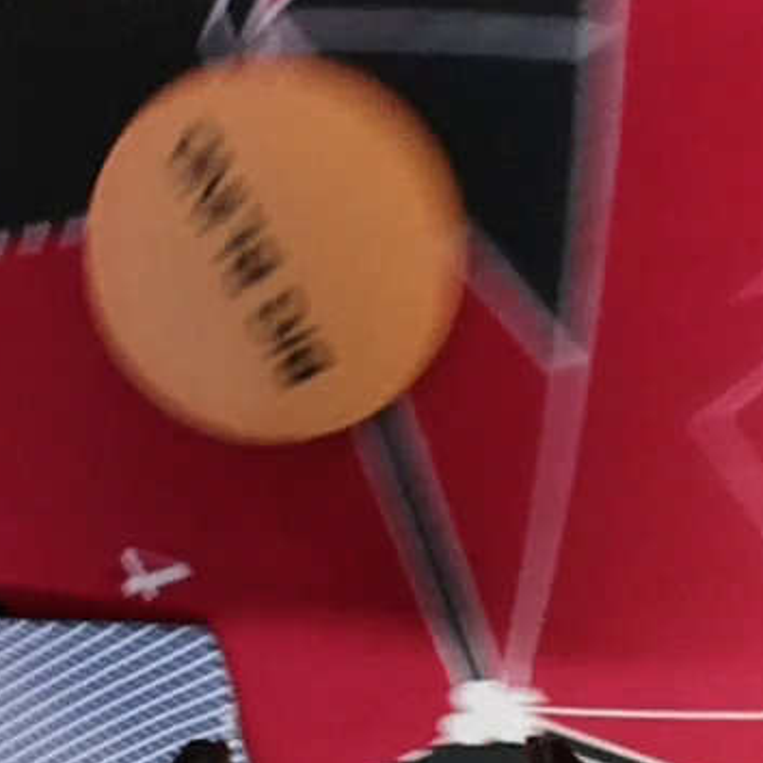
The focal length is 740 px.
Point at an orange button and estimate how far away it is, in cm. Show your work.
Position in the image: (275, 249)
Edges: (276, 57), (276, 444)
Span in the image = 444 - 57 = 387 px
Actual span ~ 5.0 cm
Distance from the camera = focal length * actual span / span in the image = 740 * 5.0 / 387 = 9.6 cm
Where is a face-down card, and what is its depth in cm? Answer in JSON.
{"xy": [59, 703], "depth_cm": 13.1}
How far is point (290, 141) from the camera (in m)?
0.085
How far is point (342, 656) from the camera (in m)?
0.114
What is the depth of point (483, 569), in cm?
10.4
